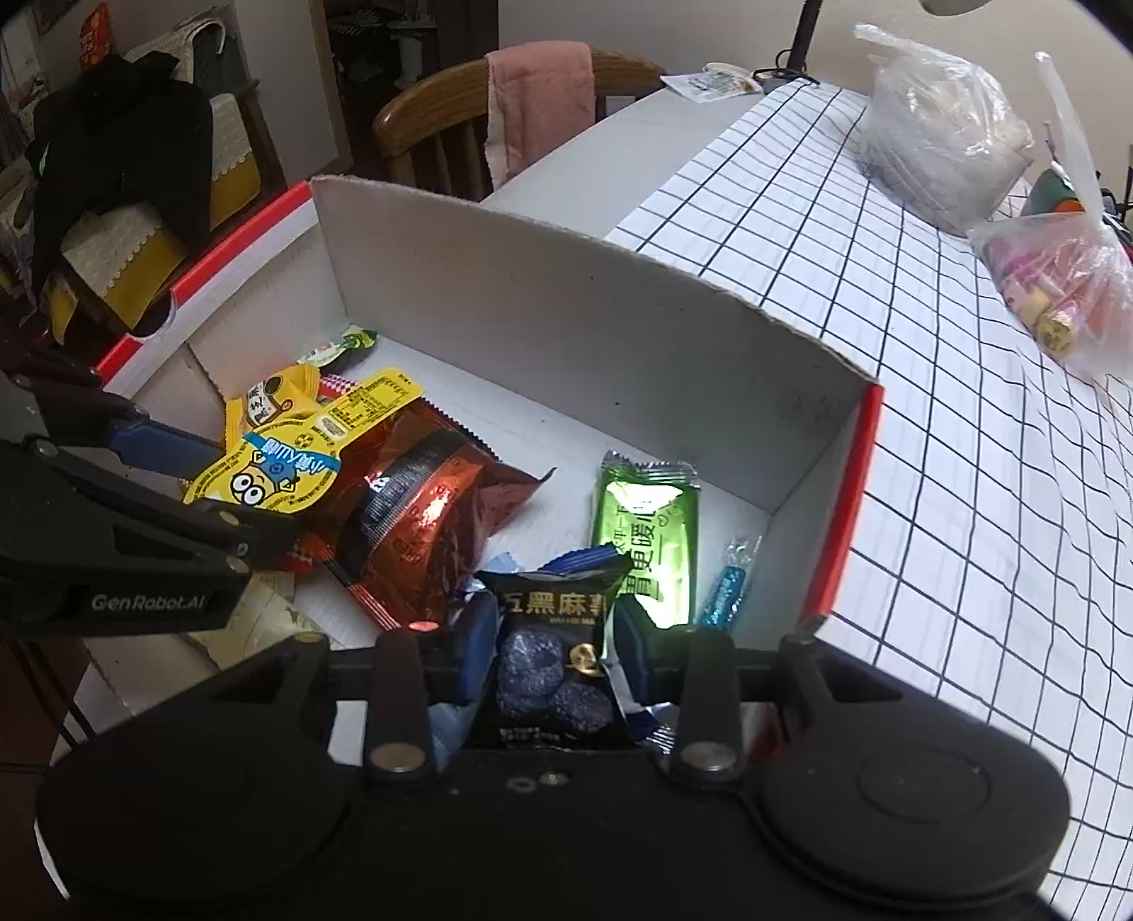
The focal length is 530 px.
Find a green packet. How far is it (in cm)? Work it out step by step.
Pixel: (646, 503)
Edge pixels: (593, 537), (697, 542)
Span in pixels = sqrt((697 - 593)^2 + (542 - 537)^2) = 104 px
Actual span ≈ 4.4 cm
Distance = focal length * actual span / span in pixels = 530 * 4.4 / 104 = 22.4 cm
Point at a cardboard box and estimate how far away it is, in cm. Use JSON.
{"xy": [568, 346], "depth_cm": 23.0}
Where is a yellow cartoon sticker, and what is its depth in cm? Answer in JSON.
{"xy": [285, 465], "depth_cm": 19.1}
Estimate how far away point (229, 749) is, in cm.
5.0
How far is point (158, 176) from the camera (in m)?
0.937
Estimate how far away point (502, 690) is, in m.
0.131
